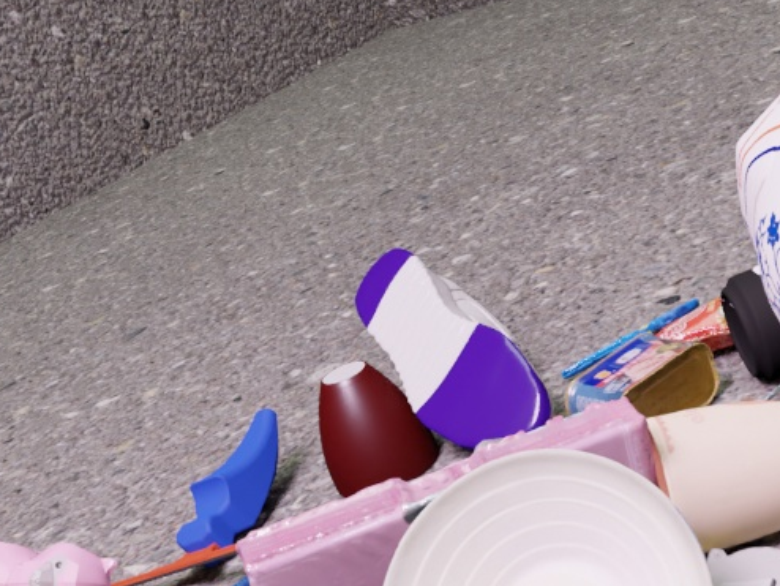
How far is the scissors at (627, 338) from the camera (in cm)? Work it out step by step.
Edge pixels: (561, 376), (700, 300)
True size parallel to the image plane: about 12.8 cm
Size in pixels = sqrt((700 - 561)^2 + (376 - 300)^2) = 158 px
Focal length: about 1450 px
Depth = focal length * true size / size in pixels = 1450 * 12.8 / 158 = 117.5 cm
